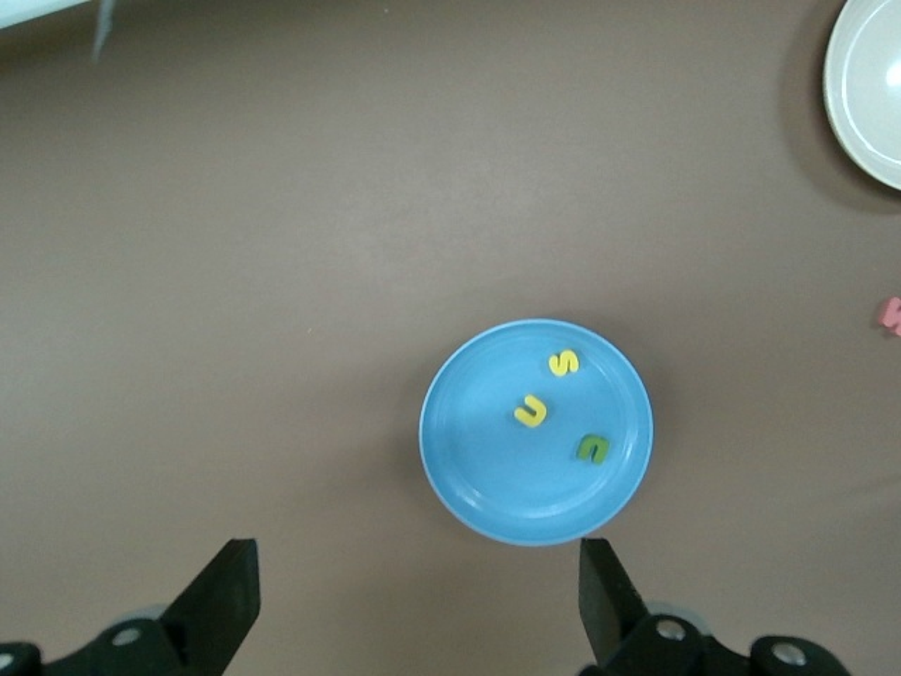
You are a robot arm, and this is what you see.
### What forward advance puts the fingertips level with the blue plate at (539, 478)? Roughly is fine.
approximately 31 cm

### The gripper needs to line up with the blue plate; what side-to-side move does that take? Roughly is fine.
right by 8 cm

